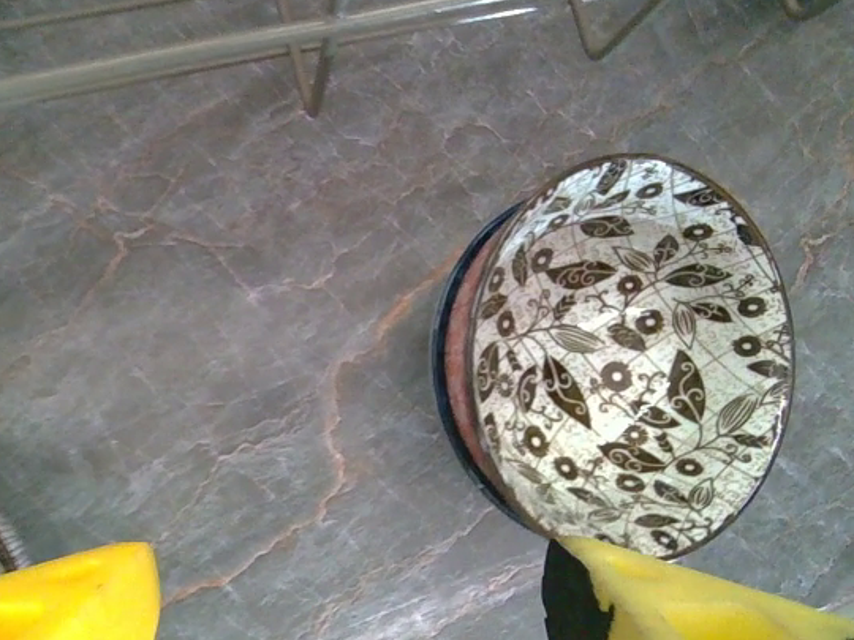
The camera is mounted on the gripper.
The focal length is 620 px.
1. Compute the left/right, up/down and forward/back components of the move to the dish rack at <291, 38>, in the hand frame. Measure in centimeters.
left: 1.5 centimetres, then up: 7.3 centimetres, then forward: 10.2 centimetres
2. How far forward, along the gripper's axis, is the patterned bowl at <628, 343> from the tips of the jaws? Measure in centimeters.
13.5 centimetres
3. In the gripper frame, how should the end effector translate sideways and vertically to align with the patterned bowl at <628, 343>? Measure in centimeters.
right: 10.1 centimetres, then down: 2.7 centimetres
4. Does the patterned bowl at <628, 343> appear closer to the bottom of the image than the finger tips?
no
